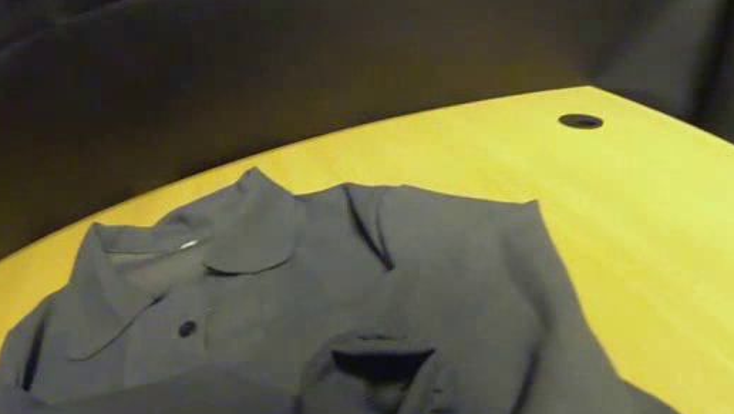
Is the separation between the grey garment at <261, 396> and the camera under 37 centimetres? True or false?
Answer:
true
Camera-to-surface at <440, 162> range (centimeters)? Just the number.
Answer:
43.2
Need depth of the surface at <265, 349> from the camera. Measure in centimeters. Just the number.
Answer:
23.2
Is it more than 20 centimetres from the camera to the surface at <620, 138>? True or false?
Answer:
true
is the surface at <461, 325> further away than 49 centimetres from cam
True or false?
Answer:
false
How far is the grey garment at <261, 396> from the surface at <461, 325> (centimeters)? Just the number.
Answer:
11.1
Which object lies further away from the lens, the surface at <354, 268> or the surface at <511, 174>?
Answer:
surface at <511, 174>
